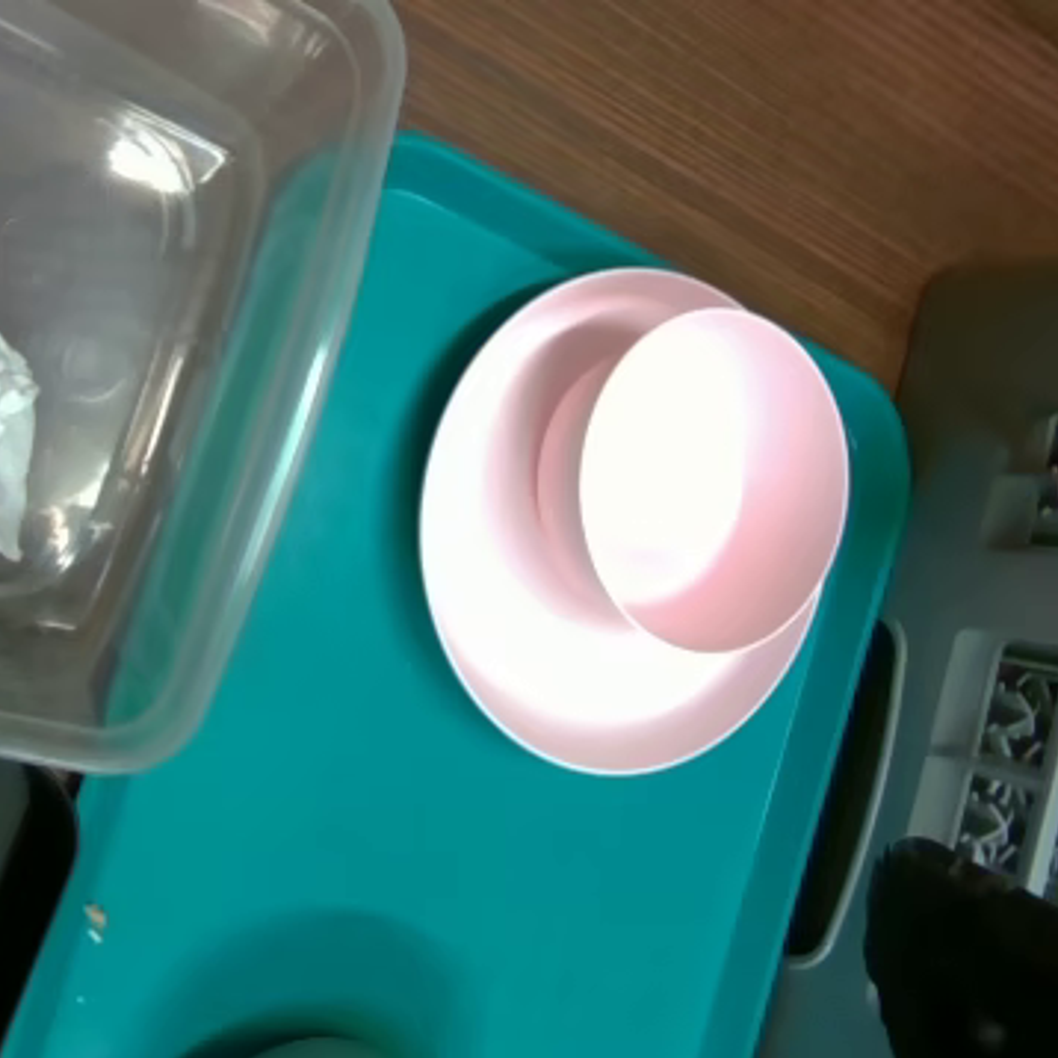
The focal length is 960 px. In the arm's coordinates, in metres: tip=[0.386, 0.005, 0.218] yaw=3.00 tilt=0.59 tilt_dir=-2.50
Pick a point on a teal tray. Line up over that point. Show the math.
Teal tray: at (441, 899)
Where the gripper would land: (161, 656)
Gap right in the picture ≈ 0.119 m
Gap up in the picture ≈ -0.116 m
Picture right, in the arm's axes = (cos(yaw), sin(yaw)) = (cos(3.00), sin(3.00)) = (-0.990, 0.141)
Picture up, in the arm's axes = (-sin(yaw), cos(yaw)) = (-0.141, -0.990)
Move = gap right * picture right + gap up * picture up = 0.119 * (-0.990, 0.141) + (-0.116) * (-0.141, -0.990) = (-0.101, 0.132) m
Target = tip + move = (0.386, 0.005) + (-0.101, 0.132) = (0.285, 0.137) m
Distance to move = sqrt((-0.101)^2 + 0.132^2) = 0.166 m
Lined up to begin with (within 0.02 m)? 0.166 >= 0.02, so no
